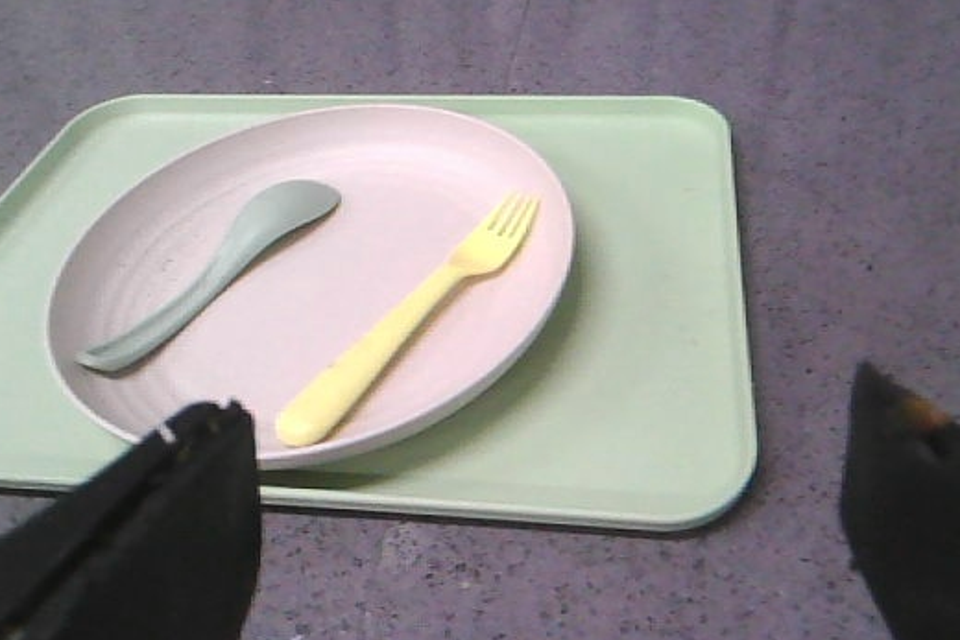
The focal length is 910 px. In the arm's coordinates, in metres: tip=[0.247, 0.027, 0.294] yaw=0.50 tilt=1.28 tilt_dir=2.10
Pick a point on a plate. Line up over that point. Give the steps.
Plate: pixel (418, 172)
Where the gripper would land: below the image
Gap right in the image ~ -0.082 m
Gap up in the image ~ 0.315 m
Image right, in the arm's axes = (cos(yaw), sin(yaw)) = (cos(0.50), sin(0.50)) = (0.878, 0.479)
Image up, in the arm's axes = (-sin(yaw), cos(yaw)) = (-0.479, 0.878)
Move = gap right * image right + gap up * image up = -0.082 * (0.878, 0.479) + 0.315 * (-0.479, 0.878) = (-0.223, 0.237) m
New position = tip + move = (0.247, 0.027) + (-0.223, 0.237) = (0.024, 0.264) m
Length of the move = sqrt((-0.223)**2 + 0.237**2) = 0.325 m
Lined up before the move (within 0.02 m)? 0.325 >= 0.02, so no
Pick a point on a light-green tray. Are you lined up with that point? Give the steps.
Light-green tray: pixel (619, 425)
Where the gripper would land: below the image
Gap right in the image ~ 0.008 m
Gap up in the image ~ 0.153 m
Image right, in the arm's axes = (cos(yaw), sin(yaw)) = (cos(0.50), sin(0.50)) = (0.878, 0.479)
Image up, in the arm's axes = (-sin(yaw), cos(yaw)) = (-0.479, 0.878)
Move = gap right * image right + gap up * image up = 0.008 * (0.878, 0.479) + 0.153 * (-0.479, 0.878) = (-0.066, 0.138) m
New position = tip + move = (0.247, 0.027) + (-0.066, 0.138) = (0.181, 0.165) m
Length of the move = sqrt((-0.066)**2 + 0.138**2) = 0.153 m
Lined up (within 0.02 m)? 0.153 >= 0.02, so no
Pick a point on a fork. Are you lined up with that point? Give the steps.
Fork: pixel (492, 242)
Where the gripper would land: below the image
Gap right in the image ~ -0.042 m
Gap up in the image ~ 0.255 m
Image right, in the arm's axes = (cos(yaw), sin(yaw)) = (cos(0.50), sin(0.50)) = (0.878, 0.479)
Image up, in the arm's axes = (-sin(yaw), cos(yaw)) = (-0.479, 0.878)
Move = gap right * image right + gap up * image up = -0.042 * (0.878, 0.479) + 0.255 * (-0.479, 0.878) = (-0.159, 0.204) m
New position = tip + move = (0.247, 0.027) + (-0.159, 0.204) = (0.088, 0.231) m
Length of the move = sqrt((-0.159)**2 + 0.204**2) = 0.259 m
Lined up (within 0.02 m)? 0.259 >= 0.02, so no
